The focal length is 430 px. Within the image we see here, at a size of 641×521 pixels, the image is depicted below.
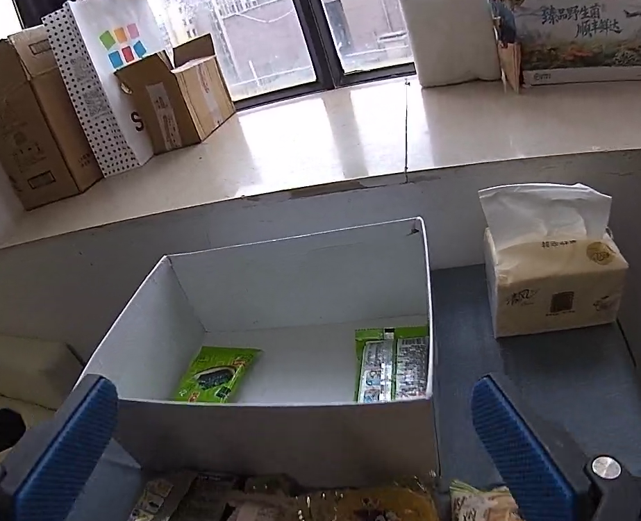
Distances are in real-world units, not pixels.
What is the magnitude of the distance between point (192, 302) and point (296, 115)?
46.1 cm

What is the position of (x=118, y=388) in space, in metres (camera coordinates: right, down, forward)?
(-0.188, 0.122, 0.358)

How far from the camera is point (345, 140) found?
1.979 feet

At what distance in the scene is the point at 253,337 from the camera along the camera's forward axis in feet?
1.60

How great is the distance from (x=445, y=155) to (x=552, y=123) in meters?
0.17

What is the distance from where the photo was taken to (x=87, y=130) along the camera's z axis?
790 mm

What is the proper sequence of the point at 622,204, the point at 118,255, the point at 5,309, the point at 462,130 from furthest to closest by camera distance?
1. the point at 5,309
2. the point at 118,255
3. the point at 462,130
4. the point at 622,204

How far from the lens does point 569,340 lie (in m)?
0.36

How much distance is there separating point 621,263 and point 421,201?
233 mm

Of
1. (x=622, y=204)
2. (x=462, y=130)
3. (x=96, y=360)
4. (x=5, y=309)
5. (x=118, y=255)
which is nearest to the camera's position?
(x=96, y=360)

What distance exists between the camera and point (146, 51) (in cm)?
87.7

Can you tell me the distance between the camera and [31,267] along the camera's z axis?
0.70m

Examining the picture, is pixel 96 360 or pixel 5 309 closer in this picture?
pixel 96 360

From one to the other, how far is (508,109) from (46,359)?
39.47 inches

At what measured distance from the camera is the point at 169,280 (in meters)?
0.47

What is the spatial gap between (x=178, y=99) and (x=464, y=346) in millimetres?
706

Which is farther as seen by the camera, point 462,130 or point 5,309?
point 5,309

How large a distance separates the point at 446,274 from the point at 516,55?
0.39 metres

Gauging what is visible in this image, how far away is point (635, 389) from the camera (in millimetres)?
294

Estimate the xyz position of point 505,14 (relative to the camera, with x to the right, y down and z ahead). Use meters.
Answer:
(0.326, -0.417, 0.598)

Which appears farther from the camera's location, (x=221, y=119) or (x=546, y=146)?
(x=221, y=119)

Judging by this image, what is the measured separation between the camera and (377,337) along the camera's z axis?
42.4 centimetres

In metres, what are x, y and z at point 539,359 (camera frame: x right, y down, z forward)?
(0.208, 0.093, 0.360)
